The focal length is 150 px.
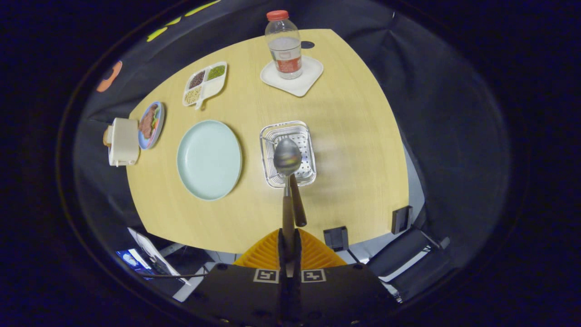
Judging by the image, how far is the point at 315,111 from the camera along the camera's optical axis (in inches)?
11.49

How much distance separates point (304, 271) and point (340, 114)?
313 millimetres

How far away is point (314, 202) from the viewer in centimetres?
29.8

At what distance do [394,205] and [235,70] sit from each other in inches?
23.49

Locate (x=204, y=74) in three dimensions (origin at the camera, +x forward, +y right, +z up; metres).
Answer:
(0.298, -0.285, 0.334)

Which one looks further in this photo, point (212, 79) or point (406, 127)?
point (406, 127)

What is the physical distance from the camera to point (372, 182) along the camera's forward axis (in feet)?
0.93

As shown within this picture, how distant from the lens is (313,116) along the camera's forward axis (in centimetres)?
29.2

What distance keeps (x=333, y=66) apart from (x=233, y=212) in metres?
0.50

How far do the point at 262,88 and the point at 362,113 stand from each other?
0.806 ft

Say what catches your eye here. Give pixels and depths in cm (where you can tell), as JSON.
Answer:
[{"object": "wire cutlery holder", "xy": [268, 136]}, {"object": "white toaster", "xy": [123, 142]}, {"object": "white coaster", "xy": [313, 75], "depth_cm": 28.4}, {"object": "wooden table", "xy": [353, 150], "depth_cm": 28.6}, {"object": "pale green plate", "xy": [209, 159], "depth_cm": 31.4}, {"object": "water bottle", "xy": [283, 43]}]

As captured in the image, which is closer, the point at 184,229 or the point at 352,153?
the point at 352,153

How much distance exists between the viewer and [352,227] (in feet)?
0.95

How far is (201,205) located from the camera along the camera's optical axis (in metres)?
0.33

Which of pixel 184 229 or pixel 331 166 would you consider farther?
pixel 184 229

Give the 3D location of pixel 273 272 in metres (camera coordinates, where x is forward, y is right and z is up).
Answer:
(0.060, -0.012, -0.069)

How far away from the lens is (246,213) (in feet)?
1.03

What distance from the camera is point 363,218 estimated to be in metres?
0.29
